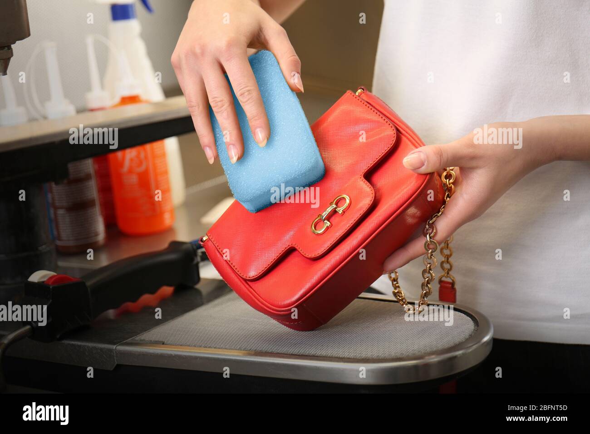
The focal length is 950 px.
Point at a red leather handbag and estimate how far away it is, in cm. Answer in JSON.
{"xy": [340, 221], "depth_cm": 72.4}
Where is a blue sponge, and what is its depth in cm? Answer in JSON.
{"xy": [280, 147], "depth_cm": 73.9}
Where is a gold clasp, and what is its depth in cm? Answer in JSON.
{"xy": [330, 211], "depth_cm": 73.1}
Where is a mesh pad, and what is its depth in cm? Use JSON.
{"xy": [320, 342], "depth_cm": 74.9}
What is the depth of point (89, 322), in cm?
81.6
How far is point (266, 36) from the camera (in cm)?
78.3
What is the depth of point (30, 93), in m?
1.120
